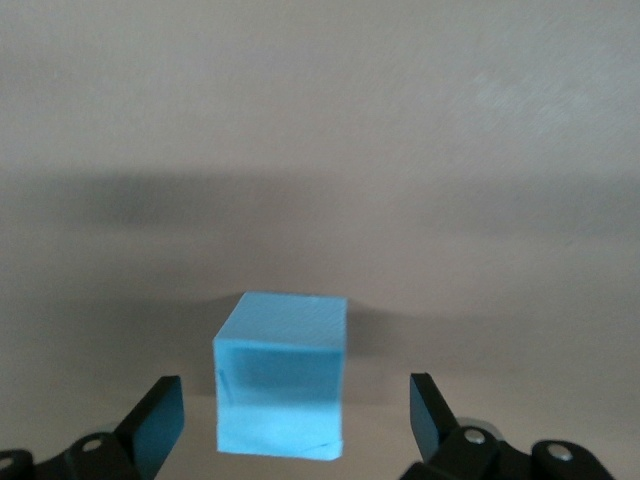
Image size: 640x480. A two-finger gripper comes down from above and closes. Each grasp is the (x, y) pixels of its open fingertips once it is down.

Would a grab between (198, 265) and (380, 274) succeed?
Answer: No

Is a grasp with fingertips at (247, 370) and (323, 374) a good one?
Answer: No

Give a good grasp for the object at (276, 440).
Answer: [[210, 361], [360, 369]]

